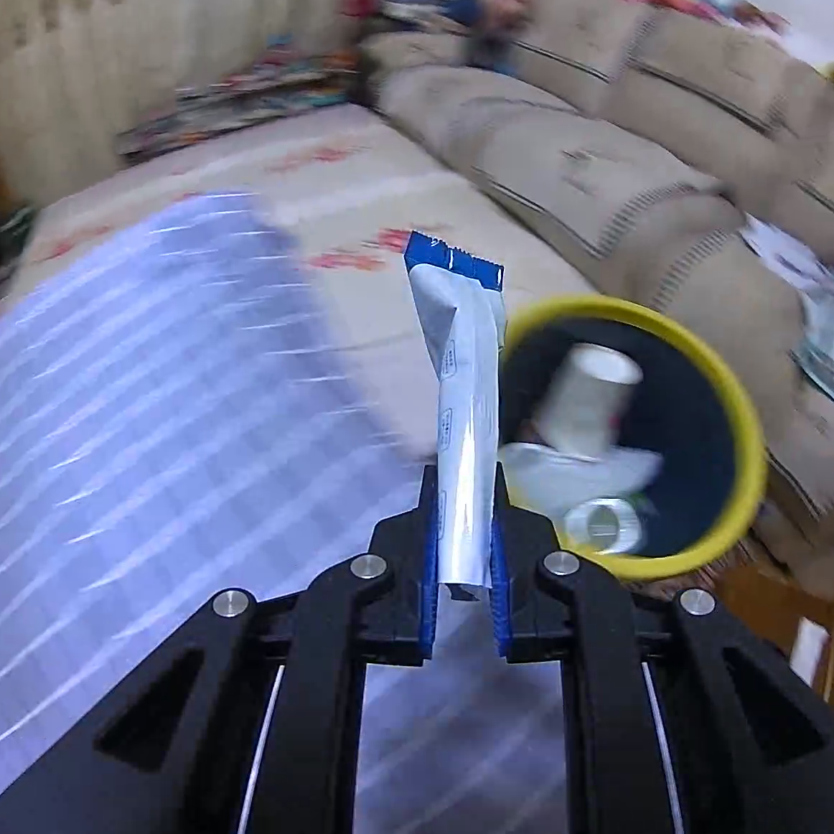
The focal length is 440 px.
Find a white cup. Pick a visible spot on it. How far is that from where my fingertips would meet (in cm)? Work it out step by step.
Where the fingertips would meet: at (455, 490), depth ≈ 13.1 cm
White cup: at (588, 395), depth ≈ 35.2 cm
Ahead = object depth − fingertip depth = 35.2 − 13.1 = 22.1 cm
Right of the fingertips ≈ 10.9 cm
Down from the fingertips ≈ -1.8 cm
Total distance = √(ahead² + right² + down²) = √(22.1² + 10.9² + (-1.8)²) = 24.7 cm
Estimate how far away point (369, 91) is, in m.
1.781
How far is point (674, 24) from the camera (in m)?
1.055
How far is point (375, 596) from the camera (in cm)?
7.0
